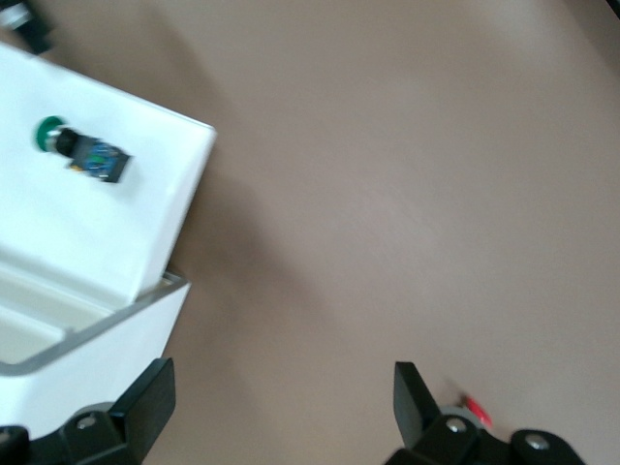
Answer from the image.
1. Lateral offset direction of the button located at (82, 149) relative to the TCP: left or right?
Left.
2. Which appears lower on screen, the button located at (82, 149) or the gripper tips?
The gripper tips.
